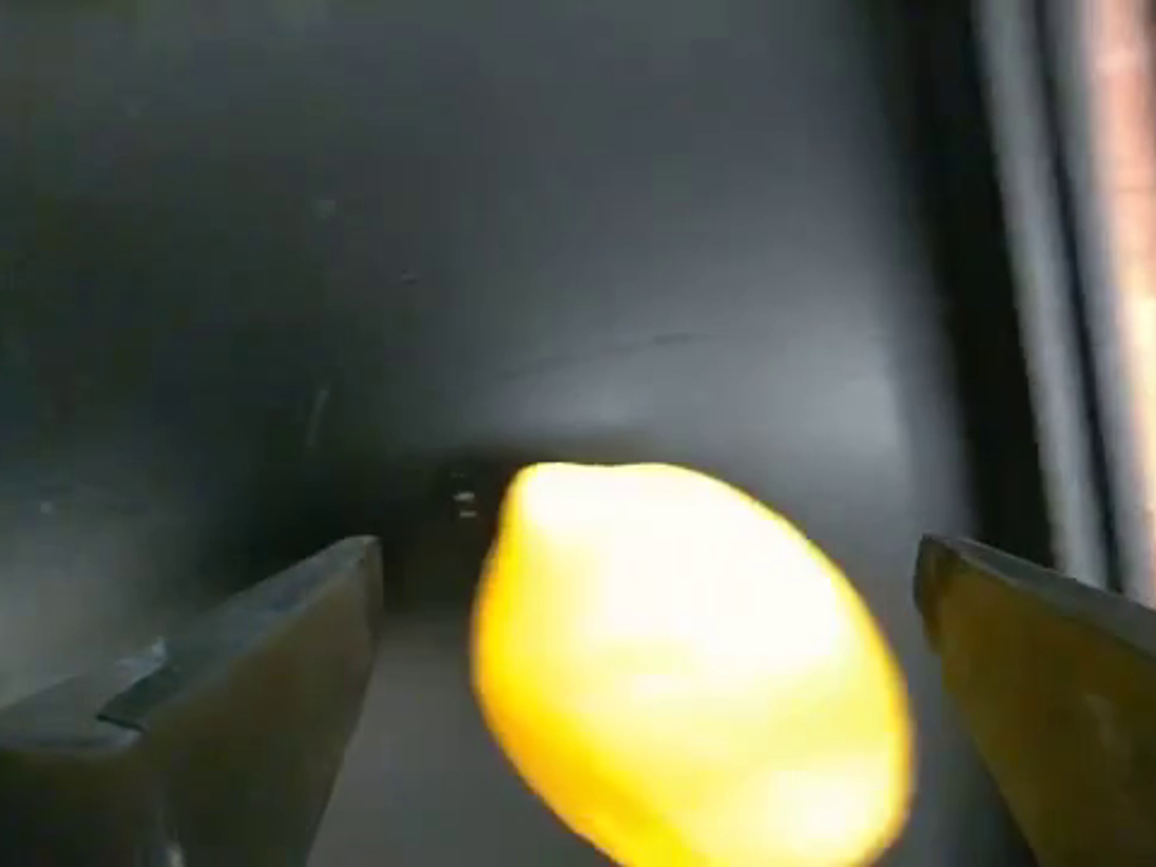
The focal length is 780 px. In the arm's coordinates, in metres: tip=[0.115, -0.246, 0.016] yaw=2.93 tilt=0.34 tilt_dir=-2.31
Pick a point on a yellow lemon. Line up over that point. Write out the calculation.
Yellow lemon: pixel (685, 663)
Spot straight below the gripper: (667, 567)
Error right in the picture ≈ -0.002 m
Error up in the picture ≈ -0.009 m
Picture right, in the arm's axes = (cos(yaw), sin(yaw)) = (cos(2.93), sin(2.93)) = (-0.978, 0.210)
Picture up, in the arm's axes = (-sin(yaw), cos(yaw)) = (-0.210, -0.978)
Move = error right · picture right + error up · picture up = -0.002 · (-0.978, 0.210) + (-0.009) · (-0.210, -0.978) = (0.004, 0.008) m
New position = tip + move = (0.115, -0.246) + (0.004, 0.008) = (0.119, -0.238) m
Length of the move = √(0.004² + 0.008²) = 0.009 m
Lined up before moving (within 0.02 m)? 0.009 < 0.02, so yes
